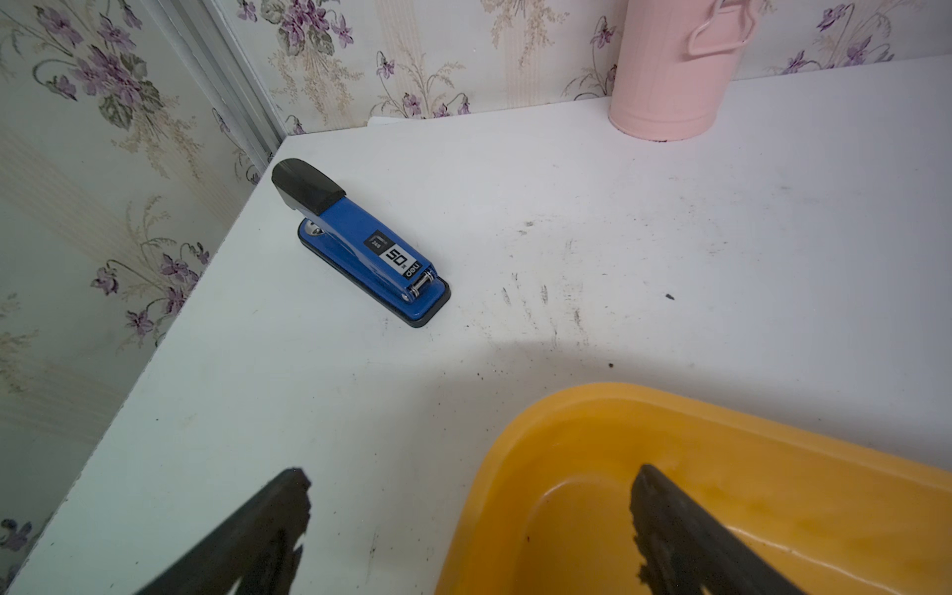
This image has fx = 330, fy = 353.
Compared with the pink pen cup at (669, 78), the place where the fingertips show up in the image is lower.
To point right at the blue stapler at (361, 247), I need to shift 2.7 inches to the left and 0.8 inches up.
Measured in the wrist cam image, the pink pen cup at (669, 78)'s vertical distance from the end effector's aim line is 4.4 inches up.
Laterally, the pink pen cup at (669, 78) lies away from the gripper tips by 6.0 inches to the right.
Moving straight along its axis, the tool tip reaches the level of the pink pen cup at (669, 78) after 9.2 inches.
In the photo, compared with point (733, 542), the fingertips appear higher.
